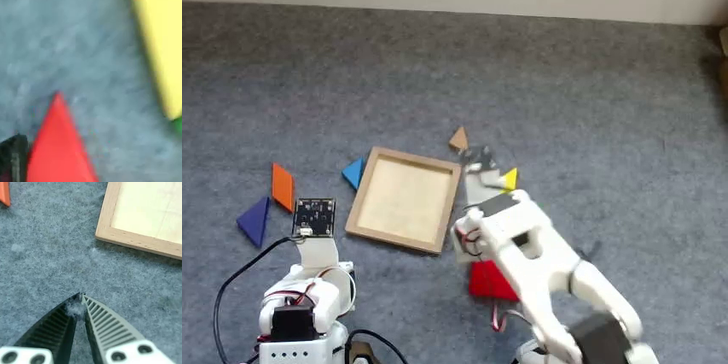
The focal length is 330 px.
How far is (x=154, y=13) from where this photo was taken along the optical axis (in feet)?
0.323

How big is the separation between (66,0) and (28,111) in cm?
4.2

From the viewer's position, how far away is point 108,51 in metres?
0.110

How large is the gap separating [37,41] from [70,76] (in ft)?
0.056

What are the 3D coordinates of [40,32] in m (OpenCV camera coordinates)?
(-0.017, -0.019, 0.106)

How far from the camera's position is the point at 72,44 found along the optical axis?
10.8 cm

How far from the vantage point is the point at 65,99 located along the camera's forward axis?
116mm

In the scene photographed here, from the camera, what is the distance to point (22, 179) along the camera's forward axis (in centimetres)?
10.9

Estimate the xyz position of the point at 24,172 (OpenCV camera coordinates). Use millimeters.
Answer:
(-23, 28, 111)

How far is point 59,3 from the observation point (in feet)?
0.338

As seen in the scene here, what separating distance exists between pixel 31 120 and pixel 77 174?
0.086 feet

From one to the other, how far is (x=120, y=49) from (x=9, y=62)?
0.038 m

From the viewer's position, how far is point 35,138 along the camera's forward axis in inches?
4.68

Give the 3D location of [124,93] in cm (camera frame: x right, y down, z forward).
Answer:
(1.2, 0.1, 11.7)

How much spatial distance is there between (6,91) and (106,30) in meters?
0.041

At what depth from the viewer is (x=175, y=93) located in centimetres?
10.9

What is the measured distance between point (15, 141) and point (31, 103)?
0.015 m

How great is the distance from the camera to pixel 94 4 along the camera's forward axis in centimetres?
10.4
